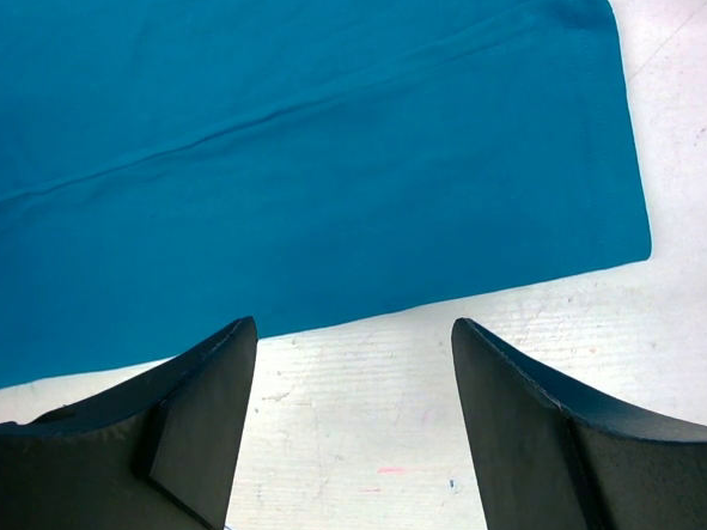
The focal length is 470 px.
**Give me the depth of the spot at (272, 206). Give it in mm.**
247 millimetres

**Estimate depth: the spot at (385, 331). Give it in mm.**
244 millimetres

**What's the z-distance of the spot at (580, 103) from the camera (mm)?**
216 millimetres

**Please tell me whether the spot at (130, 257) or the spot at (532, 428) is farther from the camera.**
the spot at (130, 257)

**What's the straight distance from the spot at (315, 237) over to the spot at (580, 103) (mm)?**
142 millimetres

**Depth reading at the spot at (68, 72) (mm)?**
258 millimetres

